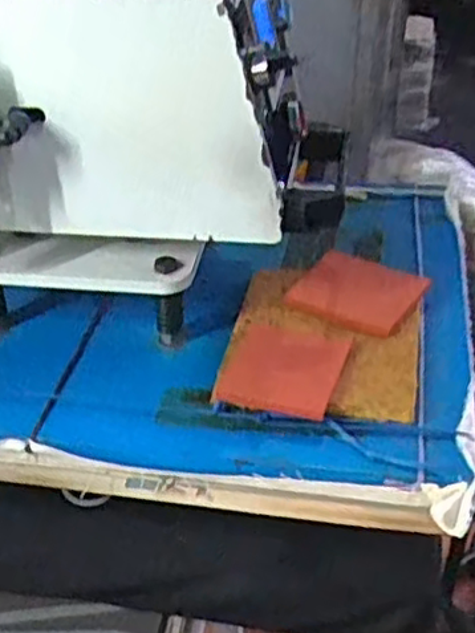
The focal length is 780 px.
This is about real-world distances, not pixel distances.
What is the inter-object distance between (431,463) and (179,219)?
0.24m

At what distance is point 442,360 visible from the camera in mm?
608

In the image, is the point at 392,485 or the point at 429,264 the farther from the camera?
the point at 429,264

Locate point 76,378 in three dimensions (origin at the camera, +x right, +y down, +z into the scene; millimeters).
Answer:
(-121, 46, 578)

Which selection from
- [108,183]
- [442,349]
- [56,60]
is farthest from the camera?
[442,349]

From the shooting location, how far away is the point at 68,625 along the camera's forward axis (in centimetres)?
64.6

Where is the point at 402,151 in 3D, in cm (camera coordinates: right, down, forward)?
(29.5, -29.2, 153.6)

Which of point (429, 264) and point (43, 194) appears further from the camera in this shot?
point (429, 264)

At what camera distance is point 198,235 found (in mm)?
571

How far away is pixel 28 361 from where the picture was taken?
23.84 inches

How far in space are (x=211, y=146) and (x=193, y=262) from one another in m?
0.10

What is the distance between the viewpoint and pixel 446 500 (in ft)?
1.63

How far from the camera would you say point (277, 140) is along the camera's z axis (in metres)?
0.58

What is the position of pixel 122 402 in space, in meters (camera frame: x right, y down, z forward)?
(-0.084, 0.063, 0.567)

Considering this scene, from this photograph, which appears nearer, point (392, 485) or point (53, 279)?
point (392, 485)

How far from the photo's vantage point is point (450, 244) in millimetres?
743

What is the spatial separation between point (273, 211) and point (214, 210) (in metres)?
0.04

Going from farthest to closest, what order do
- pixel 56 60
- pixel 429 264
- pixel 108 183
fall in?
pixel 429 264
pixel 108 183
pixel 56 60

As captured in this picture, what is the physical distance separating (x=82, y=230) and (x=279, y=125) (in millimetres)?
157

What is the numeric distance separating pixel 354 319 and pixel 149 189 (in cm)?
19.0

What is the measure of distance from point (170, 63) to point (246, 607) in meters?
0.43

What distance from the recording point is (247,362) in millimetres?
586

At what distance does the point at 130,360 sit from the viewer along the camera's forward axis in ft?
1.97
